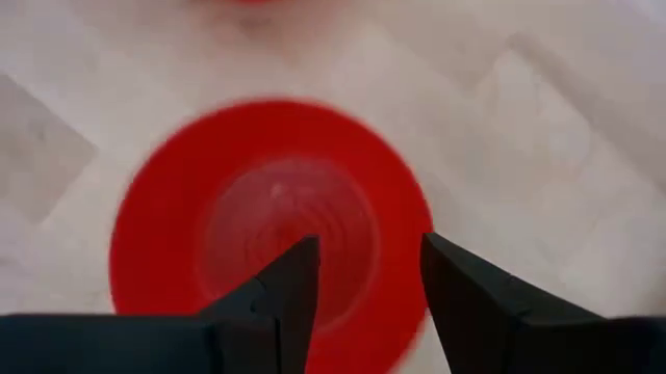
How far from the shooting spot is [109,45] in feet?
0.591

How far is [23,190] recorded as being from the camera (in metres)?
0.175

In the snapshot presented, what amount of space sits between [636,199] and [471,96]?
10.2 centimetres

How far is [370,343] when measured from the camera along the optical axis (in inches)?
6.18

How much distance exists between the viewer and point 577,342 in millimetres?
44

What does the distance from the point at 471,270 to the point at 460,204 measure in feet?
0.343

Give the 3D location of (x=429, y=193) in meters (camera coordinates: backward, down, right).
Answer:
(-0.175, 0.002, 0.049)

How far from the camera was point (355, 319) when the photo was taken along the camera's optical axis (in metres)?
0.162

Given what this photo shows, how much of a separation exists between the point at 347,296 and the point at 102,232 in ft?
0.432

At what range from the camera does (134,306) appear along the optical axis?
0.145 meters

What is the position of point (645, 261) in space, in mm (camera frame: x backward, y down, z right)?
(-172, 38, 161)

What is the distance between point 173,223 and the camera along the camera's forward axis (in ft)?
0.512

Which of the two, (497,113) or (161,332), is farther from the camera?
(497,113)

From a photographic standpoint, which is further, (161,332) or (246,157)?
(246,157)

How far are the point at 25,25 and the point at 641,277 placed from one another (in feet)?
1.159

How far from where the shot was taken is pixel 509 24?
0.592 feet

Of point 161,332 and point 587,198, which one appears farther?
point 587,198

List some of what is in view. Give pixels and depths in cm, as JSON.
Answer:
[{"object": "red bowl", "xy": [208, 208], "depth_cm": 16.2}]
